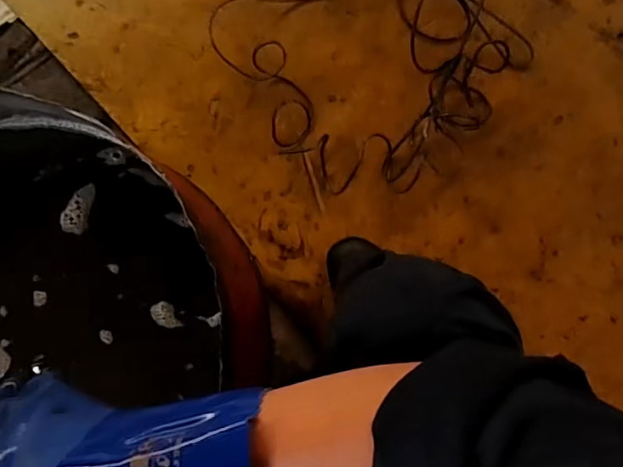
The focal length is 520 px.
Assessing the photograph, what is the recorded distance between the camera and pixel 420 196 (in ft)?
2.71

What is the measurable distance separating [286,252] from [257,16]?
42.5cm

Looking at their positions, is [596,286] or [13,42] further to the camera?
[13,42]

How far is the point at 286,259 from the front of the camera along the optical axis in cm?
85.9

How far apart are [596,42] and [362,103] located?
1.312ft

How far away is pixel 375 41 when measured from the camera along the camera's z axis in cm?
88.9

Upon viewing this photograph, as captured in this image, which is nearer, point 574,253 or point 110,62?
point 574,253

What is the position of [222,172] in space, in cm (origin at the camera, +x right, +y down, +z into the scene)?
(-15.3, -10.5, 90.0)

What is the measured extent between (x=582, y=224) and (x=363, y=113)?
15.61 inches

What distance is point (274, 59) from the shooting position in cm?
86.8

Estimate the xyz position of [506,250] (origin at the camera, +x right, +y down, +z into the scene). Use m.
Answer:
(0.311, 0.026, 0.809)

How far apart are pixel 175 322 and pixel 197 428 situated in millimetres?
282

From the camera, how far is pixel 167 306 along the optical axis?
0.58 m

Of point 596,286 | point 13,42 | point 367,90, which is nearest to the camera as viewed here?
point 596,286

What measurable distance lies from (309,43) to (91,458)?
2.523ft

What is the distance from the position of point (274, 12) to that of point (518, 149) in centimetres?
48.6

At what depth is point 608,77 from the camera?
82.2 cm

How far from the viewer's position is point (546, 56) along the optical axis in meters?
0.84

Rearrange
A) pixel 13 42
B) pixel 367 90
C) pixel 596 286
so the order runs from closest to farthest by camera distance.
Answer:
pixel 596 286 < pixel 367 90 < pixel 13 42

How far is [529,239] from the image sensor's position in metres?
0.80

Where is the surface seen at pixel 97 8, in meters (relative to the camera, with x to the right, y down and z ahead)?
(-0.394, -0.418, 0.974)

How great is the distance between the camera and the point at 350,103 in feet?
2.88

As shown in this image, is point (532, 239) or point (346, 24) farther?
point (346, 24)
